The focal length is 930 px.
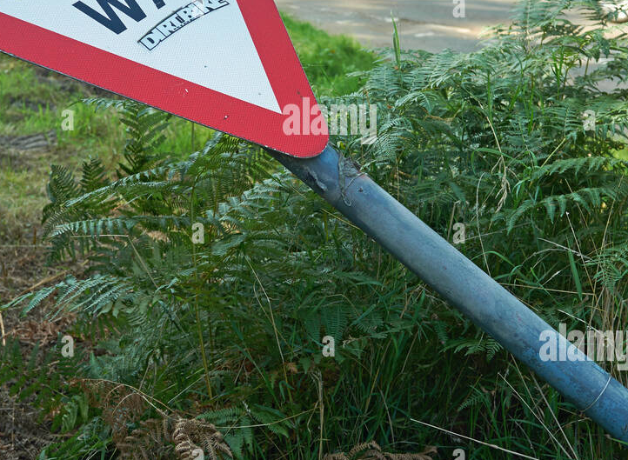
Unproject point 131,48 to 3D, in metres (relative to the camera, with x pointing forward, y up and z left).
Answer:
(1.51, 0.30, 0.30)

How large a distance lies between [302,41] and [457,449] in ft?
21.6

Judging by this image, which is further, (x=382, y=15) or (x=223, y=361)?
(x=382, y=15)

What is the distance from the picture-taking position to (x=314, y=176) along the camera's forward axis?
1568mm

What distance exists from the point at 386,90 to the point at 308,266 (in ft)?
2.43

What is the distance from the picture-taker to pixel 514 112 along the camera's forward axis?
2857 millimetres

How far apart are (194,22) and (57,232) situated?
1.02 m

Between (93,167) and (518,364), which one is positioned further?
(93,167)

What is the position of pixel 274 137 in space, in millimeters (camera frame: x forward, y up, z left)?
(1529, 153, 66)

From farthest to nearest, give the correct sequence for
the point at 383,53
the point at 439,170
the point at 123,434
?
the point at 383,53 > the point at 439,170 > the point at 123,434

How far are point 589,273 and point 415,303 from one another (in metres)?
0.49

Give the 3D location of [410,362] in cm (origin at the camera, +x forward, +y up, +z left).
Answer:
(245, -34, -25)

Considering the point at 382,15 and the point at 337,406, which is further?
the point at 382,15

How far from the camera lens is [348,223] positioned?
8.65 feet

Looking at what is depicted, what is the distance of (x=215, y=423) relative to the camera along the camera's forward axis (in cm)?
225

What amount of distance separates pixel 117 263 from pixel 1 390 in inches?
34.3

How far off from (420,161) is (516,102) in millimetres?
426

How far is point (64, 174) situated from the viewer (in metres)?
2.81

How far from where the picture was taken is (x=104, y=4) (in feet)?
5.03

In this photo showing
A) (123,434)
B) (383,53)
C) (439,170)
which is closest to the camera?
(123,434)

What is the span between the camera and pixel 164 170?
8.73ft

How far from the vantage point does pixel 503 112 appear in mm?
2912

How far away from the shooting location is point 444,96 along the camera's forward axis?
2.95m
